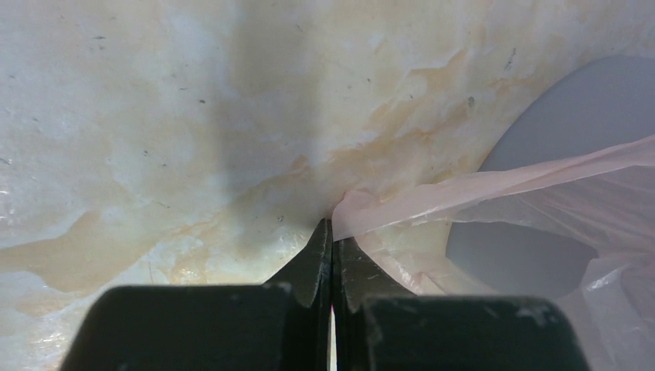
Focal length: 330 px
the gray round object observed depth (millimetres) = 162
